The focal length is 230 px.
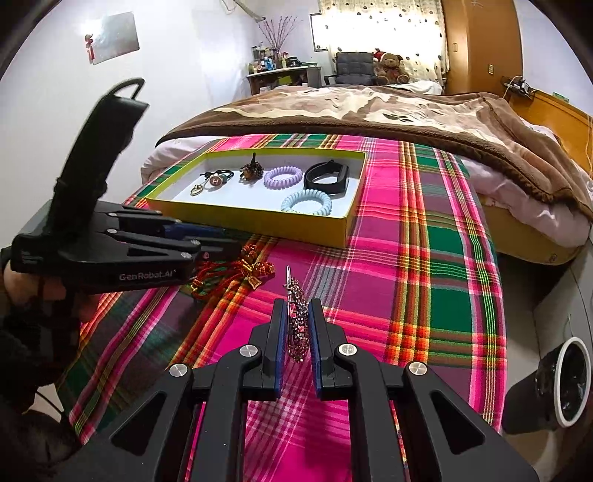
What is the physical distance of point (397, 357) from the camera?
0.13m

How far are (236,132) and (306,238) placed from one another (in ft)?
1.97

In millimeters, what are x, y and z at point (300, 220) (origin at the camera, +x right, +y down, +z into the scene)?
(5, -24, 192)

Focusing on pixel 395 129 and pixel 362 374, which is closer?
pixel 362 374

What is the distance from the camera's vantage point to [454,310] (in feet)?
0.46

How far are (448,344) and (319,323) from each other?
0.352 feet

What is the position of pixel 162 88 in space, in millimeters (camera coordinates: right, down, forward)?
(-997, -1213, 1179)

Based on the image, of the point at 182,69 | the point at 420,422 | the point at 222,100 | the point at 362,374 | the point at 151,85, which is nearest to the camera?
the point at 420,422

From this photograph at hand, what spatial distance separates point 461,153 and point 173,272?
0.59 metres

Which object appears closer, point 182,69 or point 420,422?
point 420,422

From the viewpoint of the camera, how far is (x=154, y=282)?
10.5 centimetres

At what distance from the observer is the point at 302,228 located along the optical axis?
7.84 inches

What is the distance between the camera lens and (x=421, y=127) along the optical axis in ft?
1.96

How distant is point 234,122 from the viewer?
0.66m

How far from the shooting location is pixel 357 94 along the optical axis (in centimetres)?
110.8

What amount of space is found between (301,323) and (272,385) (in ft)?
0.16

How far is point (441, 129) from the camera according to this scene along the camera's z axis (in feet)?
2.08

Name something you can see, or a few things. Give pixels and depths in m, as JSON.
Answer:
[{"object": "plaid cloth", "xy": [426, 260], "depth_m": 0.177}]
